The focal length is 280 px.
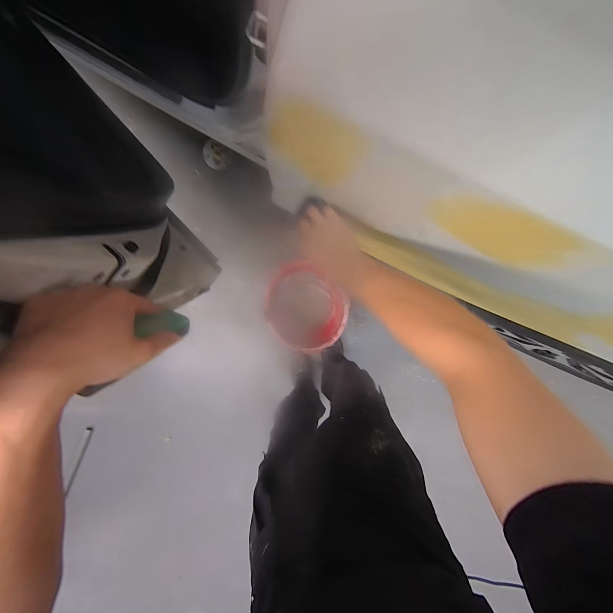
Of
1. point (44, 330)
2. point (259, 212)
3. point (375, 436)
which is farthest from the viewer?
point (259, 212)

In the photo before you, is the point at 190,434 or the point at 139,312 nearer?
the point at 139,312

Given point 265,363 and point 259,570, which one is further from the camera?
point 265,363

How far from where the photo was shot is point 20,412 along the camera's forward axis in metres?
0.19

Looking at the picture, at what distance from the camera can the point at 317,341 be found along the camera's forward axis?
1.15 meters

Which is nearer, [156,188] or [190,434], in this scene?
[156,188]

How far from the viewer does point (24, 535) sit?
0.20m

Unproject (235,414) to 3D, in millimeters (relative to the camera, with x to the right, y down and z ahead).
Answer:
(-518, 795, 2036)

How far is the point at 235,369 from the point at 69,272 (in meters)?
1.85

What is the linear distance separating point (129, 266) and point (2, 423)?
23.7cm

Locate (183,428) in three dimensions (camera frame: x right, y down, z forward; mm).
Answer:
(-846, 842, 1916)

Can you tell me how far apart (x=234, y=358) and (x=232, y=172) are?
4.238 feet

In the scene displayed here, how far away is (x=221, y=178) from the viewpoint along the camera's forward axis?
3.921 feet

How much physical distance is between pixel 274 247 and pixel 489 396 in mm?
1263

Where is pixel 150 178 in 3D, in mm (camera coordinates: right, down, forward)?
(-289, -237, 513)

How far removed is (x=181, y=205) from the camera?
1190 millimetres

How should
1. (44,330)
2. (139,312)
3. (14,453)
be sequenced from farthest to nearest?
(139,312) > (44,330) > (14,453)

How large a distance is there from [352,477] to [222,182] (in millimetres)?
1187

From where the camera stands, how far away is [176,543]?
5.833 feet

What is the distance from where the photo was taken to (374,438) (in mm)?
594

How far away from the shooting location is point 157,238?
491mm

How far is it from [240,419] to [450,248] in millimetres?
2014

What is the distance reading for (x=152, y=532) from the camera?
174.6 cm
